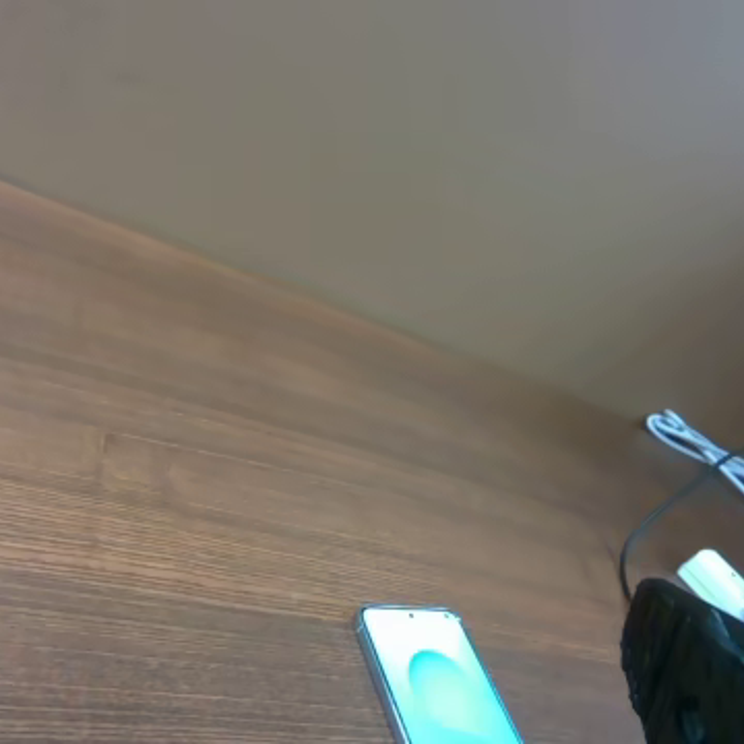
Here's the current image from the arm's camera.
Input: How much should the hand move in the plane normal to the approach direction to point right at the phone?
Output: 0.065 m right, 0.215 m down
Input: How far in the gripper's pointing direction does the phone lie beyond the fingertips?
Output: 0.147 m
